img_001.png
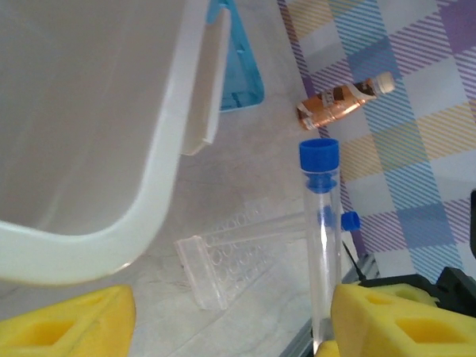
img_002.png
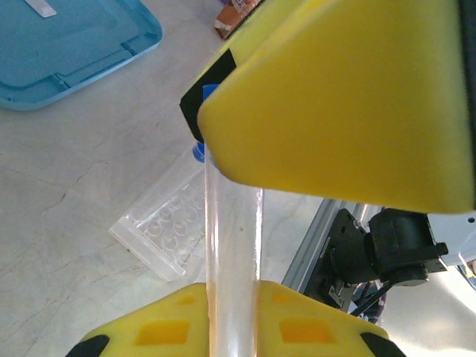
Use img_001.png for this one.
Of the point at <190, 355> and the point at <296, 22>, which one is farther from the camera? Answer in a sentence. The point at <296, 22>, it's more distant.
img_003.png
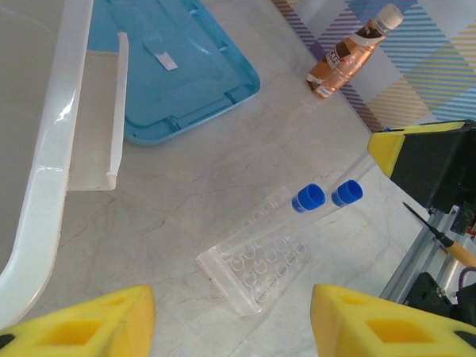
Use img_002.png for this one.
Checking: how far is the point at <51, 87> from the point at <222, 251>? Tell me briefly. Estimated: 312 millimetres.
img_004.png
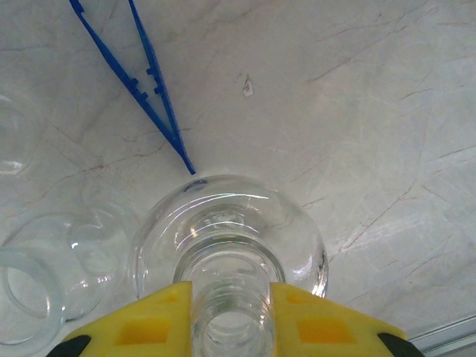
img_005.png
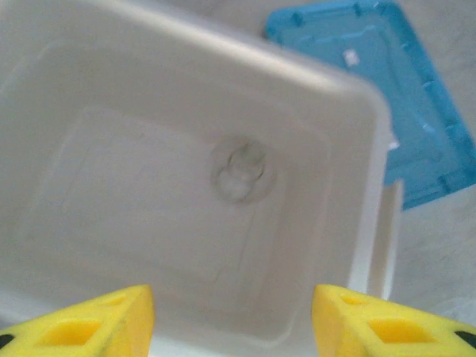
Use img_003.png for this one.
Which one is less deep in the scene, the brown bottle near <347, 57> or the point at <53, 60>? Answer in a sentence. That's the point at <53, 60>.
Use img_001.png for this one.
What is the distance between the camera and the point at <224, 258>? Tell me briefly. Around 355 millimetres.
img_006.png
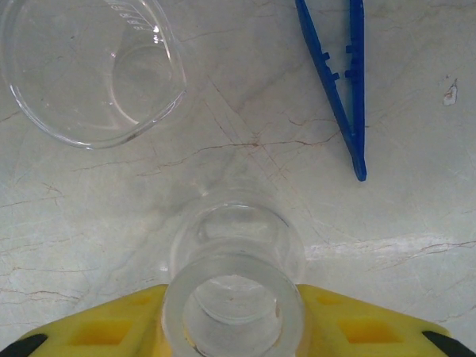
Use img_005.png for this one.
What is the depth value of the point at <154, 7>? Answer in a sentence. The point at <154, 7> sits about 240 millimetres away.
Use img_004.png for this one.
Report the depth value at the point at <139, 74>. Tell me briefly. Depth: 160 millimetres.
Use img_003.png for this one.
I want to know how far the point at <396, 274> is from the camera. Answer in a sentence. It's 460 millimetres away.
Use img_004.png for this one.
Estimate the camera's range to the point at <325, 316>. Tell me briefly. Approximately 70 millimetres.
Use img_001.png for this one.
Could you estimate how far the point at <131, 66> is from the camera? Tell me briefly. Looks like 155 millimetres.
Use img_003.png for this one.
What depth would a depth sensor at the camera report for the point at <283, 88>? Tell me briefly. 520 millimetres or so.
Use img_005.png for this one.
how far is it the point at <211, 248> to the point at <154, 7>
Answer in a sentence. The distance is about 246 millimetres.
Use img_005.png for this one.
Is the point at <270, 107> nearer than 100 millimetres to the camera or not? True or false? False
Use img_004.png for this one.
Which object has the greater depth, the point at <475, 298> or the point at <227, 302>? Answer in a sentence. It would be the point at <475, 298>.
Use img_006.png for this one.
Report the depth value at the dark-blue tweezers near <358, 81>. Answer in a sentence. The camera is 136 millimetres from the dark-blue tweezers near <358, 81>.
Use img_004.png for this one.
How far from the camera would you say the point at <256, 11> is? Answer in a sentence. The depth is 162 millimetres.
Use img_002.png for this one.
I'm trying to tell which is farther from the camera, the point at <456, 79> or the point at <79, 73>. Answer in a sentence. The point at <79, 73>, it's more distant.
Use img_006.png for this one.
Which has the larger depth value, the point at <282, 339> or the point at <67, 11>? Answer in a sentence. The point at <67, 11> is further.
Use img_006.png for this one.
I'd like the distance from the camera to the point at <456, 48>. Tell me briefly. Approximately 135 millimetres.
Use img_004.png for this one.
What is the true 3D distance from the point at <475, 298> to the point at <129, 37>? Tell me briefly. 239 millimetres or so.
